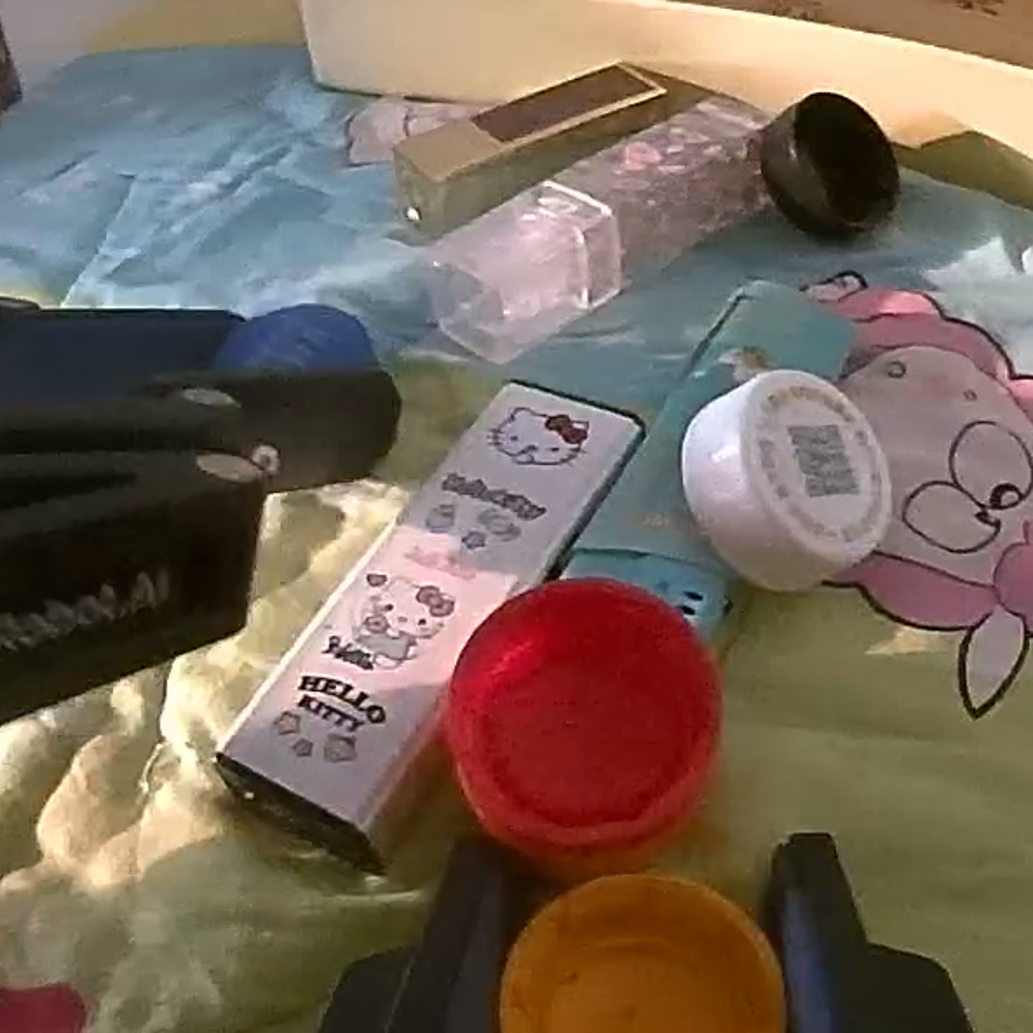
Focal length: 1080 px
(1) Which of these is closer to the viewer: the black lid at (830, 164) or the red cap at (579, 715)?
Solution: red cap
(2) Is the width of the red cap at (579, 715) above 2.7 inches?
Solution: No
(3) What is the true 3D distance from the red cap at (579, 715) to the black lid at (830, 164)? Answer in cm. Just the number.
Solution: 14
